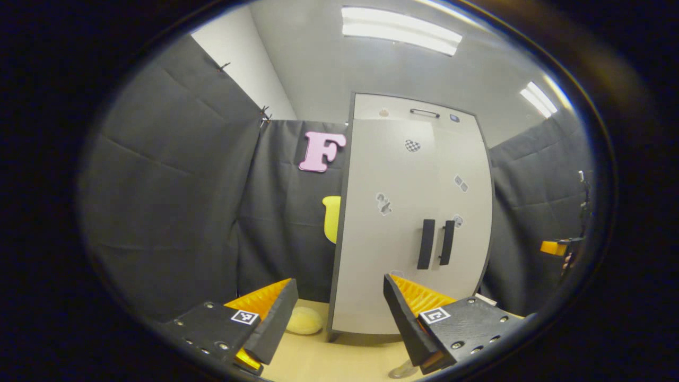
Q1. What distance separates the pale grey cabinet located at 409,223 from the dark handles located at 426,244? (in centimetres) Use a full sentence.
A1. As the crow flies, the pale grey cabinet located at 409,223 to the dark handles located at 426,244 is 8.6 centimetres.

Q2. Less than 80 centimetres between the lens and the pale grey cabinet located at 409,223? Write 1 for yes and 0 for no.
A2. 1

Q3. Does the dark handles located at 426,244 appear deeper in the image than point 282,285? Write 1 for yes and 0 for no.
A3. 1

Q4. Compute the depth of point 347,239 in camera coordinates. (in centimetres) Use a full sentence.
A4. The camera sees point 347,239 at a depth of 46.1 centimetres.

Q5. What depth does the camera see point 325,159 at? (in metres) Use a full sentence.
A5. Point 325,159 sits 1.106 metres from the camera.

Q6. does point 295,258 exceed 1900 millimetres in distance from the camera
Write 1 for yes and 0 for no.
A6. 0

